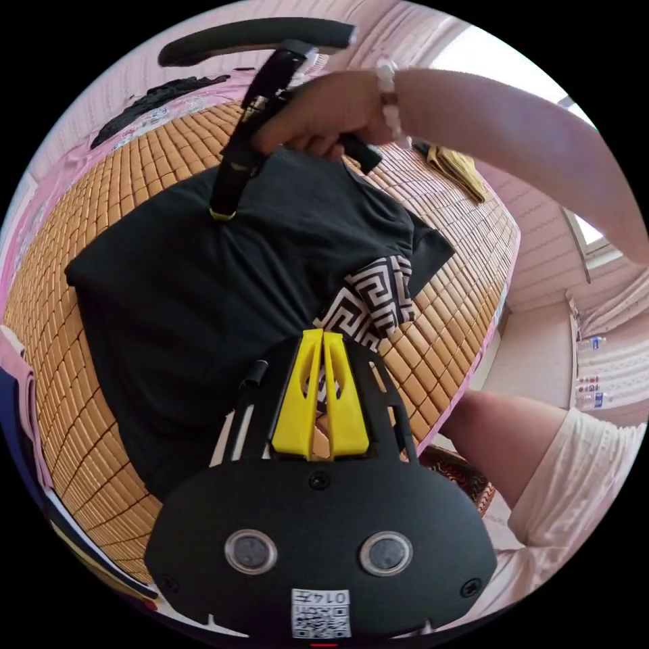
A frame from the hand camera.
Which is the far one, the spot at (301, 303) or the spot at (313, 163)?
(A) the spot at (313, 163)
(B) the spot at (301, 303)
(A) the spot at (313, 163)

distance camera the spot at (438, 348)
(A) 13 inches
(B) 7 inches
(A) 13 inches

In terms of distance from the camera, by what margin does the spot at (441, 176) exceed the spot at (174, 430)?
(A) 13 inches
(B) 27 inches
(A) 13 inches

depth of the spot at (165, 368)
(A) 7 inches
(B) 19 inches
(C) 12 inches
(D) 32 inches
(A) 7 inches

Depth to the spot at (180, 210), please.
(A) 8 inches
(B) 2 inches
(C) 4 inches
(A) 8 inches

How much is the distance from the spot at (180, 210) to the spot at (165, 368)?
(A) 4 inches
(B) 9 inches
(B) 9 inches

